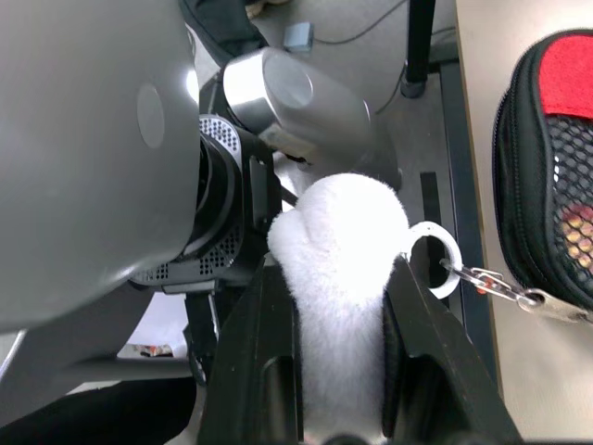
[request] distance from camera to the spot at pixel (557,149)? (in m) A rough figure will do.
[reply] Somewhere near 0.14 m.
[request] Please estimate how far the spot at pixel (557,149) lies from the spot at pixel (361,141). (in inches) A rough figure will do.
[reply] Around 10 in.
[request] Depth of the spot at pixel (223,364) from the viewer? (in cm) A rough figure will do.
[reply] Roughly 6 cm.
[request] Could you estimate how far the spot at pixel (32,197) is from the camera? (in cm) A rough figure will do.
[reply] Somewhere near 9 cm.
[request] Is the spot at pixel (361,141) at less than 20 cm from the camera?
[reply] Nope.
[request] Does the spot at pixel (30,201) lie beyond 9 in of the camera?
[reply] Nope.
